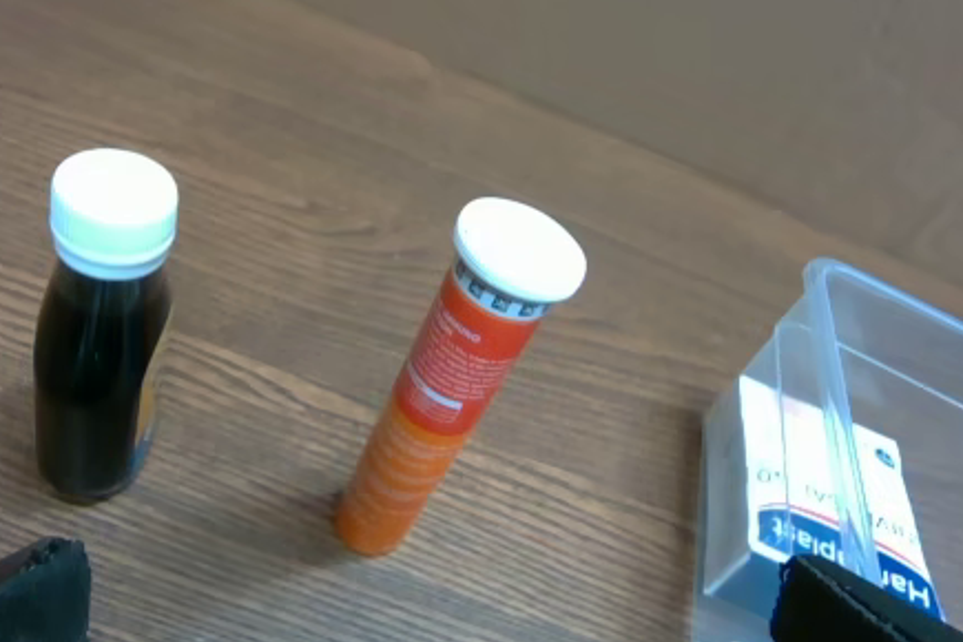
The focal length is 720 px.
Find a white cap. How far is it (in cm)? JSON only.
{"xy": [109, 189], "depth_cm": 17.4}
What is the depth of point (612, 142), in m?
0.584
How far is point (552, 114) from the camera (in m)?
0.583
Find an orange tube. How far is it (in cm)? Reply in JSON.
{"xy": [483, 317], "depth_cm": 17.0}
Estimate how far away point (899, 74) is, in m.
0.533
